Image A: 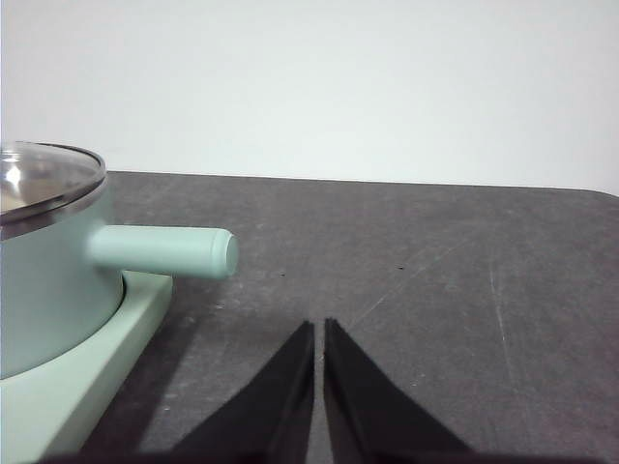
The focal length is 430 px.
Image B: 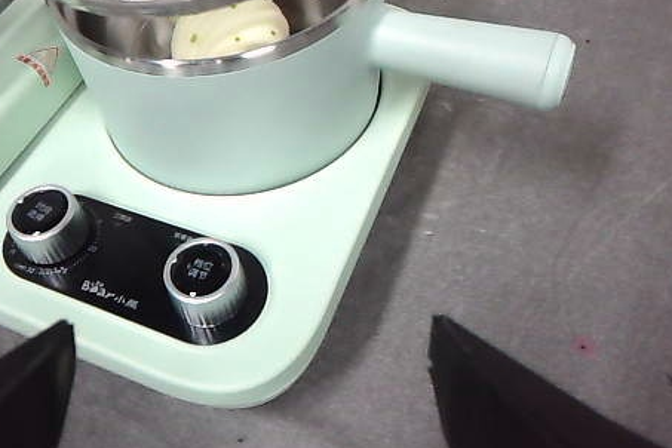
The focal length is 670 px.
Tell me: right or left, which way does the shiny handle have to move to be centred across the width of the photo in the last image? left
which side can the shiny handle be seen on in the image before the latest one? left
